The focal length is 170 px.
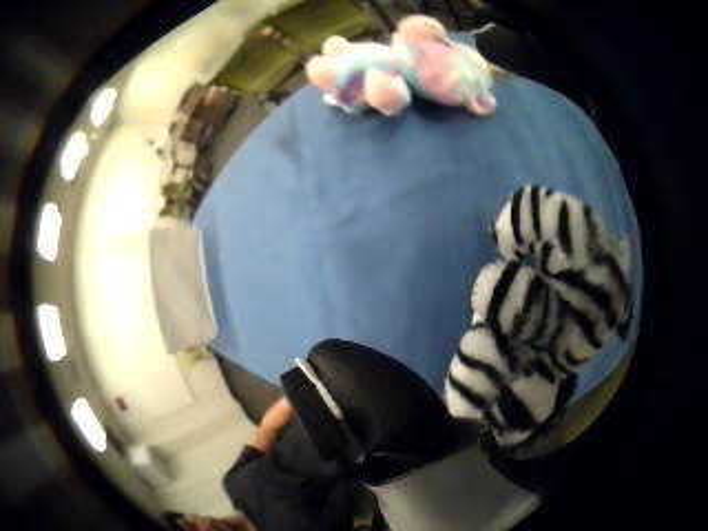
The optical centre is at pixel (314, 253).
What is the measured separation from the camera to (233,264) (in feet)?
1.02

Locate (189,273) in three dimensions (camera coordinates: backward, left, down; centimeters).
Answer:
(-39.9, 34.0, 5.2)

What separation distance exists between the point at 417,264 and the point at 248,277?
0.808 feet

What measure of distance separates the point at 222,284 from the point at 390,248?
35.5cm

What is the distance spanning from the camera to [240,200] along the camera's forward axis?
0.29 meters

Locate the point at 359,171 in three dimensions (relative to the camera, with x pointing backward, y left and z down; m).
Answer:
(-0.148, -0.042, -0.077)

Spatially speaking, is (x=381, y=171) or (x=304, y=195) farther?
(x=304, y=195)

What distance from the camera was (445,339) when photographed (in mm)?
106

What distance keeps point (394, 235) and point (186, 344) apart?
52.4 cm

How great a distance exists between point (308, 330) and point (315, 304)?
0.127ft

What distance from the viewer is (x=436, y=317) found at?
0.11 m

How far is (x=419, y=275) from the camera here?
0.12 meters

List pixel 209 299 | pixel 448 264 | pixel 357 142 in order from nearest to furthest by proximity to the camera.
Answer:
pixel 448 264
pixel 357 142
pixel 209 299

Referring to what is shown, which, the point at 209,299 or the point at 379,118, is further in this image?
the point at 209,299

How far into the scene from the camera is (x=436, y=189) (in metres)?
0.11

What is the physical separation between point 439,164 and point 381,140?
0.06m

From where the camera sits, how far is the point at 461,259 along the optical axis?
101mm

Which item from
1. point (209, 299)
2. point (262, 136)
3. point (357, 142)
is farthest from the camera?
point (209, 299)

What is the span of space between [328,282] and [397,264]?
0.237 feet

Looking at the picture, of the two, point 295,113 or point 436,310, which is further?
point 295,113

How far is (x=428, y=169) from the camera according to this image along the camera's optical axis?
0.11 meters

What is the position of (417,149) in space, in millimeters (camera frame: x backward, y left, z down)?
(-115, -85, -87)

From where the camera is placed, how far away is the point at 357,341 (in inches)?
6.22
